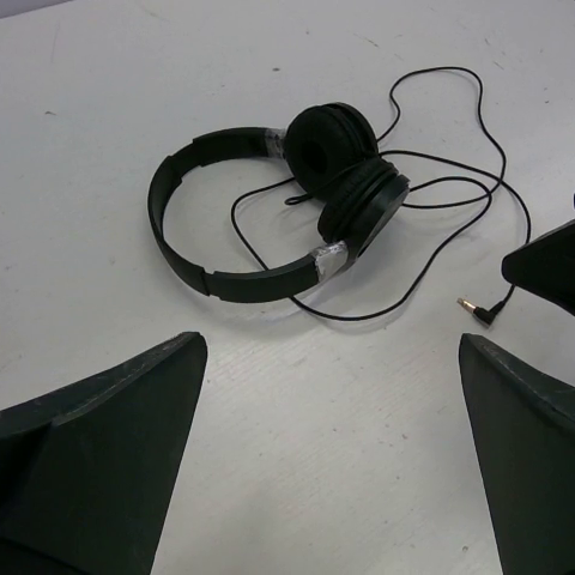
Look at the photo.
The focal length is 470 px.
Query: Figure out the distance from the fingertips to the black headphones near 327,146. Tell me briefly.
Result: The straight-line distance between the gripper tips and the black headphones near 327,146 is 217 mm.
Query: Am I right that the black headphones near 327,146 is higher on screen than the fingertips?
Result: Yes.
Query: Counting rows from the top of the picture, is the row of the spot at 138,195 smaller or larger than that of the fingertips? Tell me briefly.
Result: The row number is smaller for the spot at 138,195.
